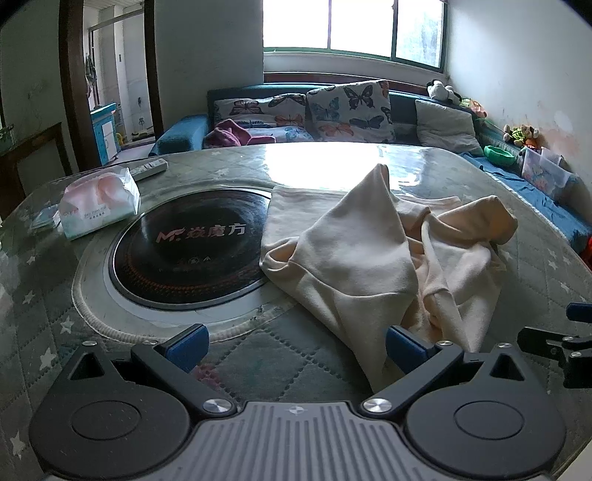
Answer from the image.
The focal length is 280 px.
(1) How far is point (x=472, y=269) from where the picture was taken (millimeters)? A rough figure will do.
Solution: 230
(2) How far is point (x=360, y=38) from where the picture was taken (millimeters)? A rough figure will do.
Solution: 2049
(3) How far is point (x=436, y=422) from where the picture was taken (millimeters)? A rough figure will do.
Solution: 49
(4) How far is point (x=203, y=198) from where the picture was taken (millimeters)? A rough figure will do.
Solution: 386
